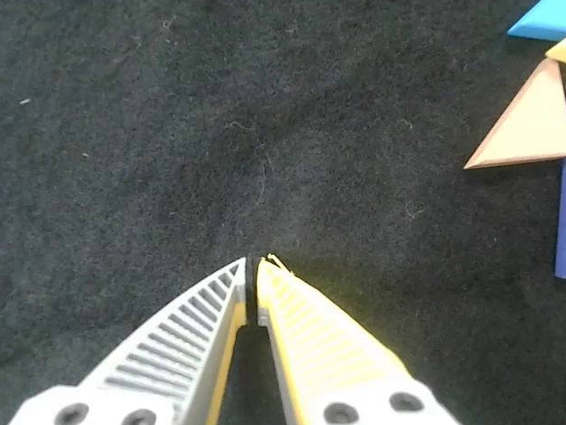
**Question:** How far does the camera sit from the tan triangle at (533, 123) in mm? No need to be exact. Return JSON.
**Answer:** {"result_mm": 132}

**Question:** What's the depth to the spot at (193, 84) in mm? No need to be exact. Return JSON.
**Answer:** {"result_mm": 133}

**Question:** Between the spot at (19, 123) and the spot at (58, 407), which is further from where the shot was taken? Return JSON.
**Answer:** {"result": "spot at (19, 123)"}

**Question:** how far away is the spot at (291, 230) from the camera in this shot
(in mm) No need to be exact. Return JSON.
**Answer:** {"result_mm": 130}

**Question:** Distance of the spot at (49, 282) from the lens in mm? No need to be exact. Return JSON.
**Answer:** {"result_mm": 127}

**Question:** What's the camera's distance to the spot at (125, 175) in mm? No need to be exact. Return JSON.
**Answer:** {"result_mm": 130}

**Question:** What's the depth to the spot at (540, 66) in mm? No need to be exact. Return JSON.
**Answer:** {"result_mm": 136}

